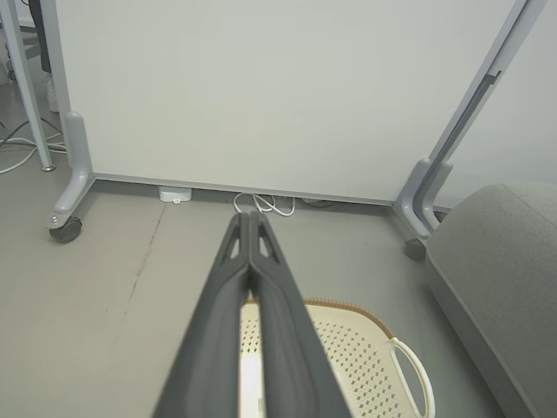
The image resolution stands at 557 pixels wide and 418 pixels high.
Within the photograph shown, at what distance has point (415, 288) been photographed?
30.33 inches

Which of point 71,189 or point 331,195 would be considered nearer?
point 71,189

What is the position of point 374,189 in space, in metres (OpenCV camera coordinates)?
(0.298, -0.061, 0.904)

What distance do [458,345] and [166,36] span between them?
3.044 ft

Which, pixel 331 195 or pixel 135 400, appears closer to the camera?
pixel 135 400

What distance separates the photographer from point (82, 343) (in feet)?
1.56

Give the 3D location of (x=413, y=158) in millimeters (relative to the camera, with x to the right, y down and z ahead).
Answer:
(395, -148, 854)

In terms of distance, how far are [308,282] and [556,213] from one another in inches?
18.91

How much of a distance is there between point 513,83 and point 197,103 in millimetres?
809

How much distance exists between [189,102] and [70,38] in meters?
0.27

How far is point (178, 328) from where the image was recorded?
537mm

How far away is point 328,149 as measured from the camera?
2.587 feet

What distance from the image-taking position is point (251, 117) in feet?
2.29

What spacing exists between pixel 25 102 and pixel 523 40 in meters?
1.29

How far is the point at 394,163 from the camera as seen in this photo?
0.85m

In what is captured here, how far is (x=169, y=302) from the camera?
0.57m

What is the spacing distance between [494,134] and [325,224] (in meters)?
0.55

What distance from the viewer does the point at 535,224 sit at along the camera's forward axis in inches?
19.49

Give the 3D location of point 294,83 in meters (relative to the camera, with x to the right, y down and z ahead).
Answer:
(0.038, -0.295, 0.663)

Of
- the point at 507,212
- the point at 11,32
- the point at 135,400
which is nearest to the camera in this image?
the point at 135,400

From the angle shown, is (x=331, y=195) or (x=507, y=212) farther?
(x=331, y=195)

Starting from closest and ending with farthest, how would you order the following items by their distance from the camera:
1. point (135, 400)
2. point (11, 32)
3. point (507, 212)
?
point (135, 400) < point (507, 212) < point (11, 32)

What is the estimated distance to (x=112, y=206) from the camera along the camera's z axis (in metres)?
0.75
